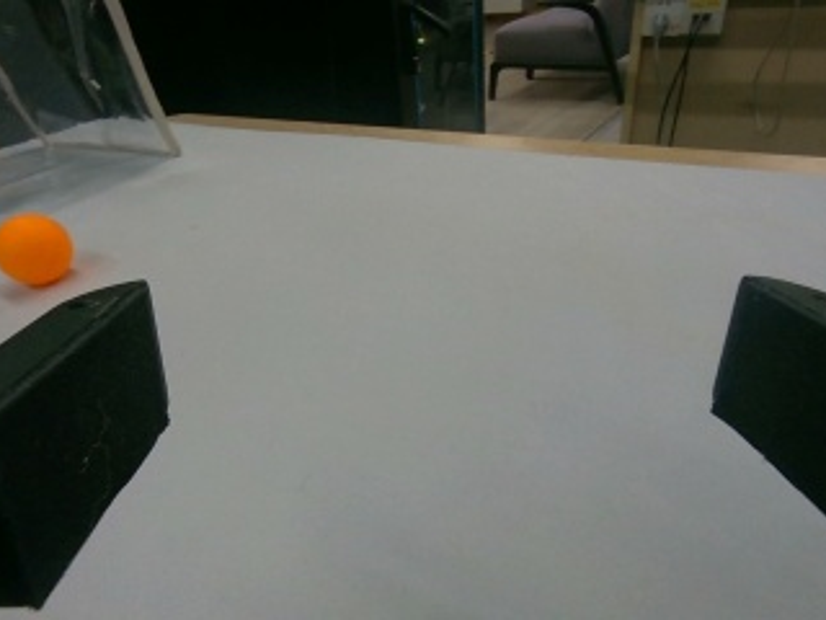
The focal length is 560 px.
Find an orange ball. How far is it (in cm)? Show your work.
Location: (29, 244)
Endpoints: (32, 215), (32, 285)
Span in pixels = 285 - 215 = 70 px
Actual span: about 3.9 cm
Distance = focal length * actual span / span in pixels = 560 * 3.9 / 70 = 31.2 cm
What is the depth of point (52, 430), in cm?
6.1
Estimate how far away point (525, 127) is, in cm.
283.4
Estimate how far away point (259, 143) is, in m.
0.54
